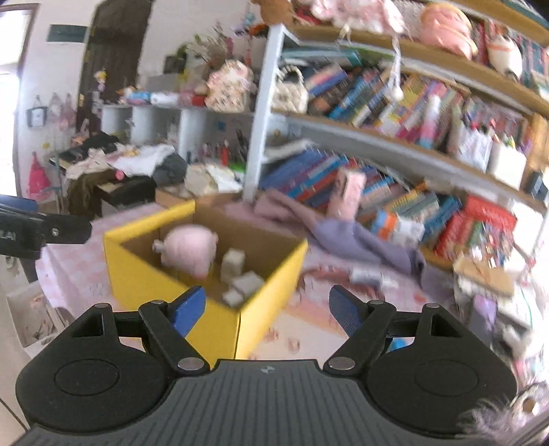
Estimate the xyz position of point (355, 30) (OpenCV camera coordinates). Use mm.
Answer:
(245, -541, 513)

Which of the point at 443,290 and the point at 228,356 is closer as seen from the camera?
the point at 228,356

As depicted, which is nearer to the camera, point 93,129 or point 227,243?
point 227,243

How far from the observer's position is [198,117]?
1.02 metres

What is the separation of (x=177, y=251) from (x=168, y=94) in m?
0.98

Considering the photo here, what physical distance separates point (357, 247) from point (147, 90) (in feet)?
4.64

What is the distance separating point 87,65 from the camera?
1640 mm

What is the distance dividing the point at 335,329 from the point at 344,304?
1.068ft

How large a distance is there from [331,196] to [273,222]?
0.18m

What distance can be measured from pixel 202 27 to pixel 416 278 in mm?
1456

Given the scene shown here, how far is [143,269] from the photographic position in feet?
0.92

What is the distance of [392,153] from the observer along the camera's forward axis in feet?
2.54

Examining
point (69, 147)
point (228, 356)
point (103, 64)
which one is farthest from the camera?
point (69, 147)

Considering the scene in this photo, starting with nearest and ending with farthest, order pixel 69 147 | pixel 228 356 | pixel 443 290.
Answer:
pixel 228 356
pixel 443 290
pixel 69 147

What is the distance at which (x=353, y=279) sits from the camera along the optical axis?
20.41 inches

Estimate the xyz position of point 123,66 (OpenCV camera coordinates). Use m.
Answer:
(-1.056, -1.208, 1.400)

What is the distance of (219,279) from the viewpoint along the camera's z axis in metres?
0.46

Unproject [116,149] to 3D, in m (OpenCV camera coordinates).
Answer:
(-0.645, -0.345, 0.937)

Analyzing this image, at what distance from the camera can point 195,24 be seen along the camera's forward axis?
1021 millimetres

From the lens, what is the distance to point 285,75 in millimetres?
690

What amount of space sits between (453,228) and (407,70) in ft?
1.57

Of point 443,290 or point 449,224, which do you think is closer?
point 443,290

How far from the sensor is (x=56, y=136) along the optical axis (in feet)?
5.82
